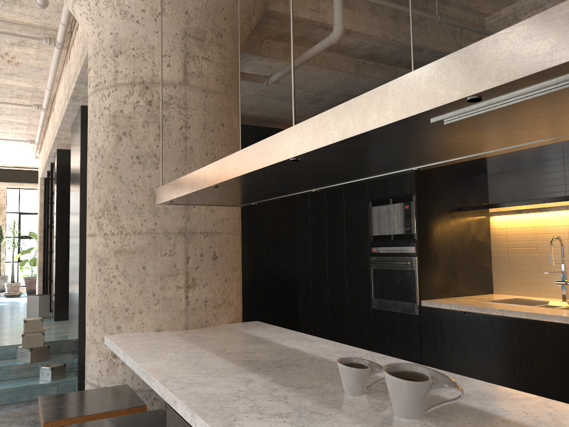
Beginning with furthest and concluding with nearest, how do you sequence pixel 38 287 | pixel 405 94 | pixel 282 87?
pixel 38 287 → pixel 282 87 → pixel 405 94

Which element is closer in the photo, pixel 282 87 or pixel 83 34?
pixel 83 34

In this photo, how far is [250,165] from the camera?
66.0 inches

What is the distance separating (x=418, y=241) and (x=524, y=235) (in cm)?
106

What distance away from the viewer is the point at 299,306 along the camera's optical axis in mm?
6313

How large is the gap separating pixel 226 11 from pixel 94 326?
89.1 inches

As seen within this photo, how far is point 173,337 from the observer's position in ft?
9.22

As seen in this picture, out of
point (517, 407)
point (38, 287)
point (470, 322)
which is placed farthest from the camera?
point (38, 287)

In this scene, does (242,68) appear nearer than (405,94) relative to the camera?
No

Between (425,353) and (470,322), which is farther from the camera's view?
(425,353)

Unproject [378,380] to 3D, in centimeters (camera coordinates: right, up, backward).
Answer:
(32, -57, -167)

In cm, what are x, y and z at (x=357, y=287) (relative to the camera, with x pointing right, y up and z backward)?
(78, -79, -527)

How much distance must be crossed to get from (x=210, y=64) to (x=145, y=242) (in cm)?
126

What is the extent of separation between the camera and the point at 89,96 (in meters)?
3.37

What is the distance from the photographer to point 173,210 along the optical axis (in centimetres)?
308

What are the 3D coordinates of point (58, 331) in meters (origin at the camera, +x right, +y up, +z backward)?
(-2.88, -1.50, -6.28)

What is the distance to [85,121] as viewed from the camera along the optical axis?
528cm

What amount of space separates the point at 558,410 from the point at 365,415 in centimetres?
57

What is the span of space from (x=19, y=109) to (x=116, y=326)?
5893 mm

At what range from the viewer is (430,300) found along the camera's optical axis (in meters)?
4.47

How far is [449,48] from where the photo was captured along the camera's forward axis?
483 cm

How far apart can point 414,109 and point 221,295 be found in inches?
96.6

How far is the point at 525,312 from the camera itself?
141 inches
